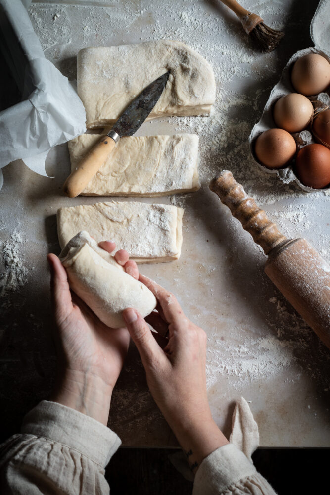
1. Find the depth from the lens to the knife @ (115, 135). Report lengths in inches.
23.4 inches
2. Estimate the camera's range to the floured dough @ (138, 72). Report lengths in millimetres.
621 millimetres
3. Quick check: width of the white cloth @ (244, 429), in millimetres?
27 millimetres
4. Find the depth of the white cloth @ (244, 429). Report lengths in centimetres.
55.0 centimetres
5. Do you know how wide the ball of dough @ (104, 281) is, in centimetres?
4.9 centimetres
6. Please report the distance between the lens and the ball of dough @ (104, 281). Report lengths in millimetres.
504 millimetres
